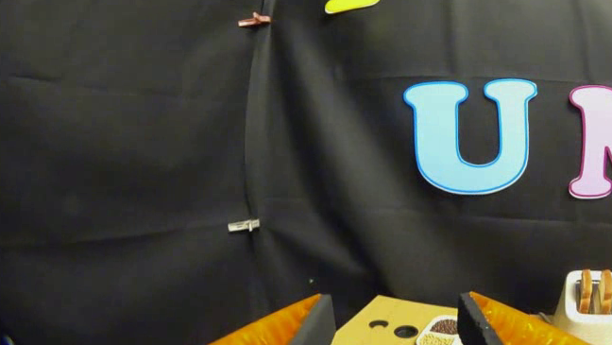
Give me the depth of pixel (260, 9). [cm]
95 centimetres
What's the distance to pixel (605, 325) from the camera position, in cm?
23 centimetres
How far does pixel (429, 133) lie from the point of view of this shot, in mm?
678 millimetres
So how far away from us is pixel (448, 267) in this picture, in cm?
67 centimetres
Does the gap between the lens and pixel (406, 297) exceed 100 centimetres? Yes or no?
No
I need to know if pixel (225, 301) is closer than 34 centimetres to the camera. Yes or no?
No
